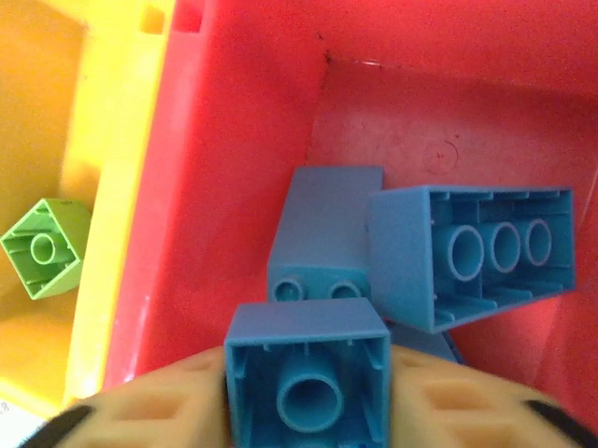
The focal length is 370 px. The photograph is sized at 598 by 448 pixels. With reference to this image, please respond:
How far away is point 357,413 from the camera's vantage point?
0.077 metres

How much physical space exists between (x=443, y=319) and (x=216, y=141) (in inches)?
2.53

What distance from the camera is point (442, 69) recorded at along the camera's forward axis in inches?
4.87

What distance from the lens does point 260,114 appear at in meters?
0.098

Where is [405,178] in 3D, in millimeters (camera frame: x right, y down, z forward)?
(38, -16, 133)

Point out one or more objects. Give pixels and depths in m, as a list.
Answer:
- blue brick (306,373): 0.070 m

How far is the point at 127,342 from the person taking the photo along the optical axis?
0.077m

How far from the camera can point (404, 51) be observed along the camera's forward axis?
0.118m

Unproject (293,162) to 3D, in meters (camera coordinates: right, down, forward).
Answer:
(-0.003, -0.022, 0.130)

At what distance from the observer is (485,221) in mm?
97

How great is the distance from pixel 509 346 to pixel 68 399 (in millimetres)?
133

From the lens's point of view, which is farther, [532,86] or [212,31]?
[532,86]

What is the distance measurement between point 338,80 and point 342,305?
0.091 meters

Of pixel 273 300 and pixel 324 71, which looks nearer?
pixel 273 300

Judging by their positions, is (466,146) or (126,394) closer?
(126,394)

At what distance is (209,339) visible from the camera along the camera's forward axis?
0.104 m

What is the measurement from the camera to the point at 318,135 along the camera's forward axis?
0.141 m

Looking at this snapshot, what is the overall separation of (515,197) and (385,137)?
53mm
